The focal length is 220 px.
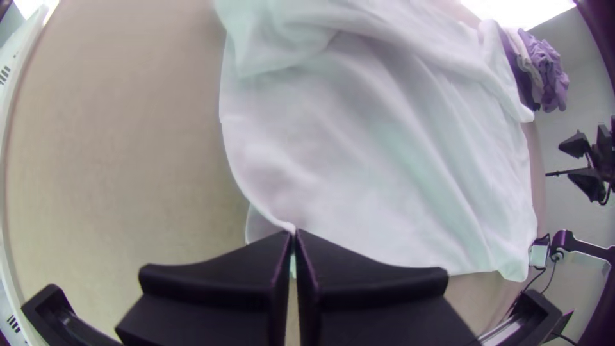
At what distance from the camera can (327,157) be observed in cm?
14.1

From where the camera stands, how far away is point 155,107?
0.124m

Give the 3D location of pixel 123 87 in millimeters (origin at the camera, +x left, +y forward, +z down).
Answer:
(124, 118, -66)

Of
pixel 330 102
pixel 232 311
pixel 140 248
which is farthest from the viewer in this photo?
pixel 330 102

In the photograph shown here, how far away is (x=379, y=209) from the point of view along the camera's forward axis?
0.147 meters

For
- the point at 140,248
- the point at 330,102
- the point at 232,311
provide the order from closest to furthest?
the point at 232,311 < the point at 140,248 < the point at 330,102

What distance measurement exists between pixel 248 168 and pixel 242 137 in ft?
0.067

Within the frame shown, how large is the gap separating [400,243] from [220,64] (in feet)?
0.615

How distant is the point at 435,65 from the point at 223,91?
213mm

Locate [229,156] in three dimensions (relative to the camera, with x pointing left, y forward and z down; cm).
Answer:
(3.9, 13.3, -1.3)

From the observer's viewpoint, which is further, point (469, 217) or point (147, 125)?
point (469, 217)

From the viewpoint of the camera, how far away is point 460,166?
0.175 m

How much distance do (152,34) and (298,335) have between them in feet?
0.859

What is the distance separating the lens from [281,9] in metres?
0.115

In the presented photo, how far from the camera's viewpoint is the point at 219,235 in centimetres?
12.7

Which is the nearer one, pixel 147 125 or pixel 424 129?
pixel 147 125

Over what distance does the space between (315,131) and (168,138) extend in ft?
0.315

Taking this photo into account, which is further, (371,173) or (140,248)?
(371,173)

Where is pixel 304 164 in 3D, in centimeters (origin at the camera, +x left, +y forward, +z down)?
(-0.8, 13.7, -0.8)

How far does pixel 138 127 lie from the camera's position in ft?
0.393

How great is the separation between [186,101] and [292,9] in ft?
0.307

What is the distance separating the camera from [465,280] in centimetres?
18.0

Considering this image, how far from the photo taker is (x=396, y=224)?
0.489ft
